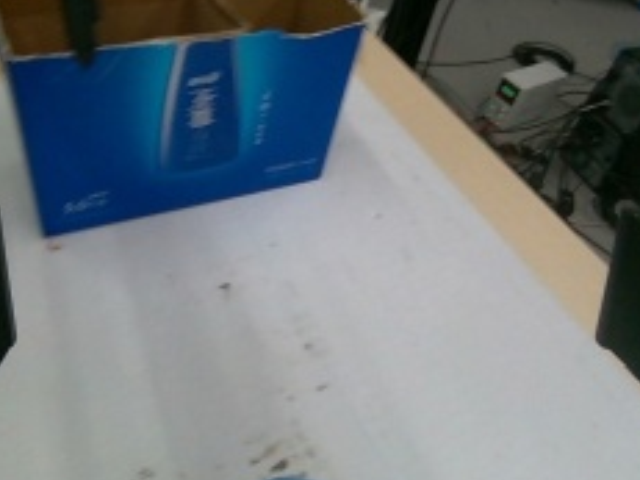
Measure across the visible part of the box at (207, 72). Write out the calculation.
Physical span ≈ 24.2 cm
Edges: (18, 113), (359, 40)
Apparent span = √((359 − 18)² + (113 − 40)²) = 349 px
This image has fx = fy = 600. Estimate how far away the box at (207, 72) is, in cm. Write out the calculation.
Distance = focal length × physical span ÷ apparent span = 600 × 24.2 ÷ 349 = 41.6 cm
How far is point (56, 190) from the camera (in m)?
0.435
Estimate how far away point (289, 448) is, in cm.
37.0
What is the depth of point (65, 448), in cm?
35.6
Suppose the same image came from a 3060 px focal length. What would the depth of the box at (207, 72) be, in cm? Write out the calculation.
Distance = focal length × physical span ÷ apparent span = 3060 × 24.2 ÷ 349 = 212.2 cm
